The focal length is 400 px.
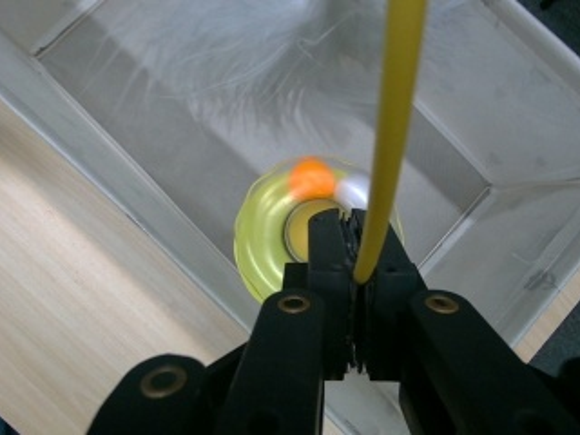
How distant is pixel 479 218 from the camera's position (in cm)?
42.2

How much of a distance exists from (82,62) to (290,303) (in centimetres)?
45.0

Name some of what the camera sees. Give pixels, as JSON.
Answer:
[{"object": "orange ball", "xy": [312, 178]}]

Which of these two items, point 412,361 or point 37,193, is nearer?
point 412,361

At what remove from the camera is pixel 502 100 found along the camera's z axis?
338mm

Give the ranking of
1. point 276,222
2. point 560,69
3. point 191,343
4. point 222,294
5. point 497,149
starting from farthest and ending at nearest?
point 191,343, point 497,149, point 560,69, point 222,294, point 276,222

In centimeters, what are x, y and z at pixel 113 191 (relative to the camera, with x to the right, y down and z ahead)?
(-10.4, -1.6, 23.9)

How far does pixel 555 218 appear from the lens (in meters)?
0.298

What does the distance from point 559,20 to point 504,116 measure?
1123 millimetres

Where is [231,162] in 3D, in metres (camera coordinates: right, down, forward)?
(-0.062, -0.059, 0.426)

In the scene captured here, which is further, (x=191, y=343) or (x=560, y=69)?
(x=191, y=343)

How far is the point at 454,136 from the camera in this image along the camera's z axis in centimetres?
43.0

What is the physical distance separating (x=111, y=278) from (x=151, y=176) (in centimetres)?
11.4

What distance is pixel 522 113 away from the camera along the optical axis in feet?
1.077

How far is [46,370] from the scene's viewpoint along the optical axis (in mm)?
414

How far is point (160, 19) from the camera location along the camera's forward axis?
431mm

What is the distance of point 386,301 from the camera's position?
8.0 centimetres

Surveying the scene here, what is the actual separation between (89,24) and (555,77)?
44.7 centimetres
